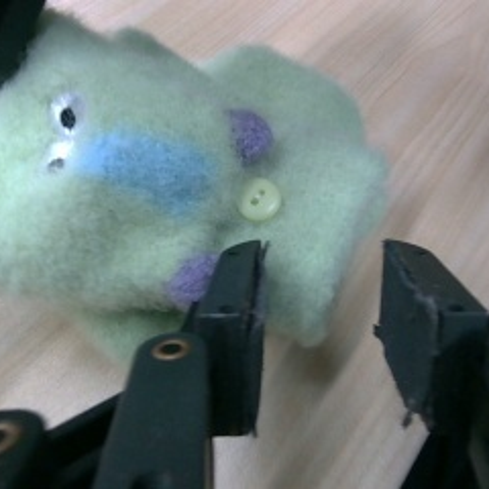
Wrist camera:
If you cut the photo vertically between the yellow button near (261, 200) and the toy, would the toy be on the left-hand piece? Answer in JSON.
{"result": "yes"}
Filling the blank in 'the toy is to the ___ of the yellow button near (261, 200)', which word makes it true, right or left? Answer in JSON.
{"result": "left"}
